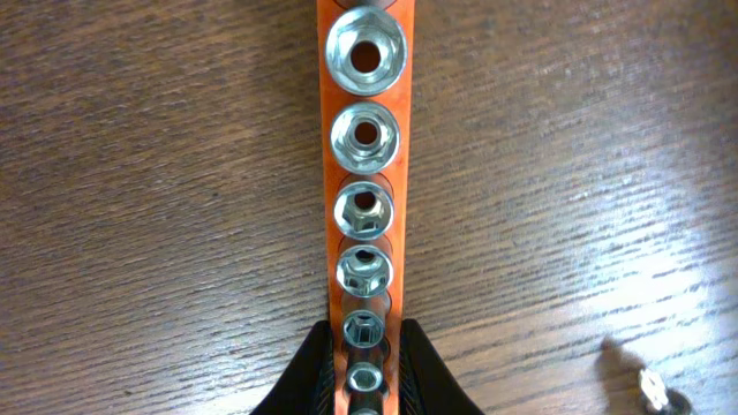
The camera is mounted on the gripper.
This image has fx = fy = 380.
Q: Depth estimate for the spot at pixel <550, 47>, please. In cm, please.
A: The camera is 8.3cm from the spot at pixel <550, 47>.
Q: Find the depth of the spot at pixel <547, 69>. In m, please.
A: Maybe 0.084m.
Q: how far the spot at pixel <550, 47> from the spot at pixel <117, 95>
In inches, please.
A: Straight line: 4.0in.
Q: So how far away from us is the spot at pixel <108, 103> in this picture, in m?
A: 0.089m.
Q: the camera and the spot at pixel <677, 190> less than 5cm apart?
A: no
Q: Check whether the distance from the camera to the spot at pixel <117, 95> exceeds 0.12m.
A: no
